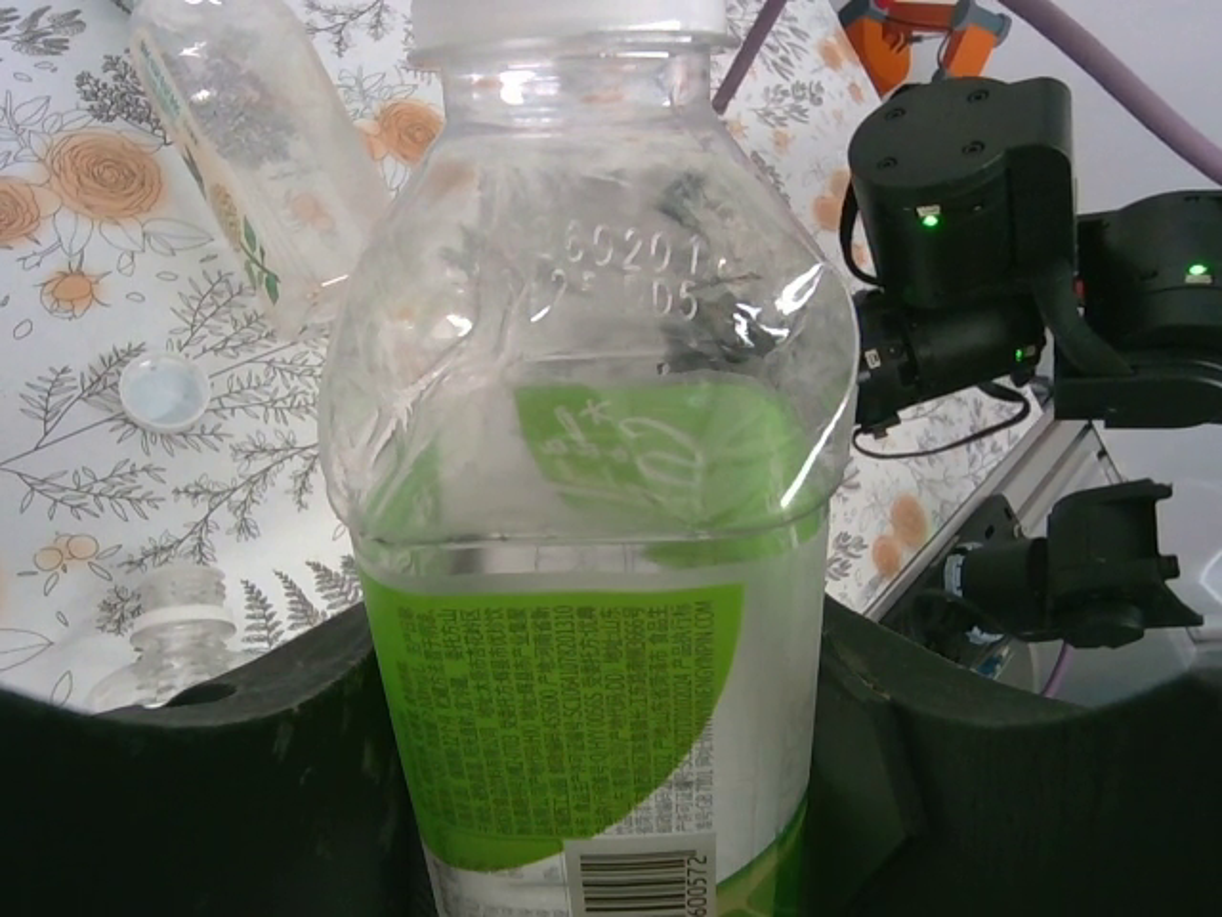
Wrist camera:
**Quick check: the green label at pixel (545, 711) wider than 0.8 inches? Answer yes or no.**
yes

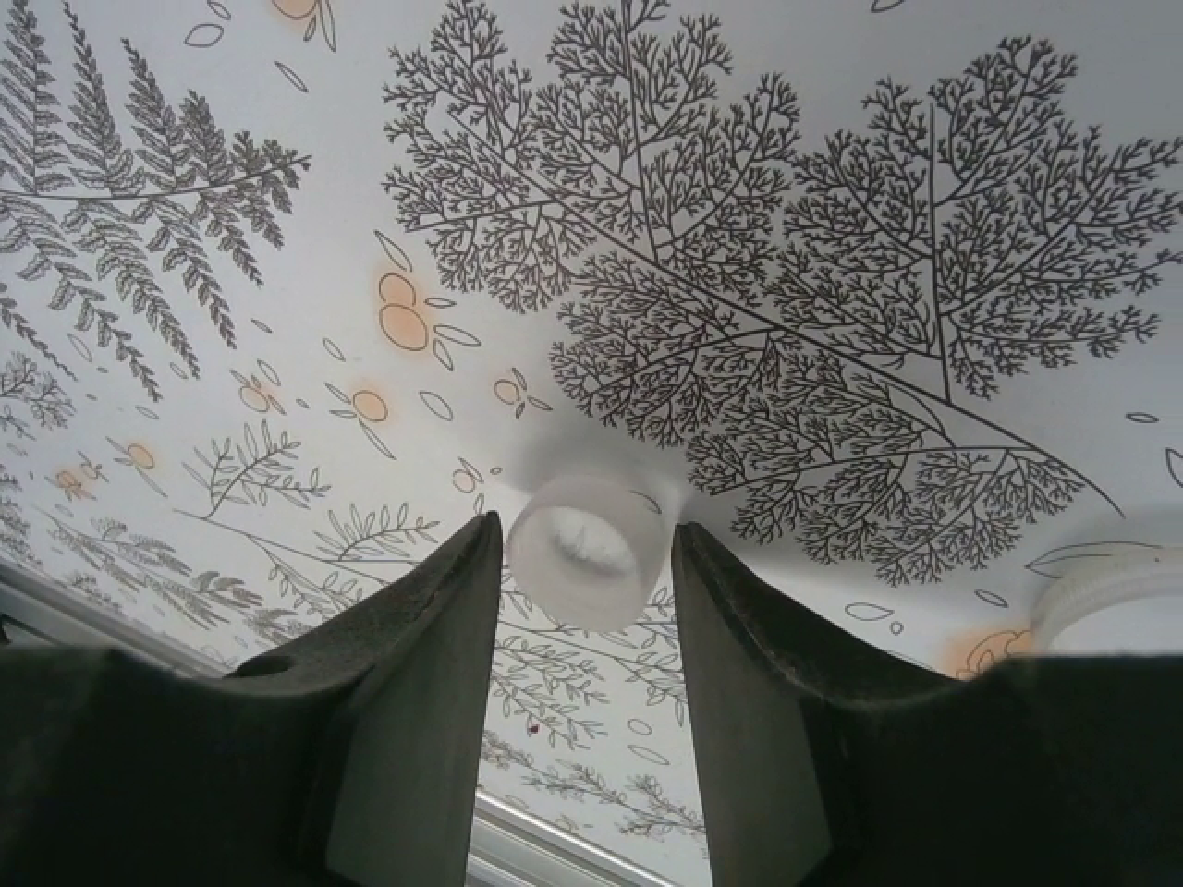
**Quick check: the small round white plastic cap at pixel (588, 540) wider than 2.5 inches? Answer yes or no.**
no

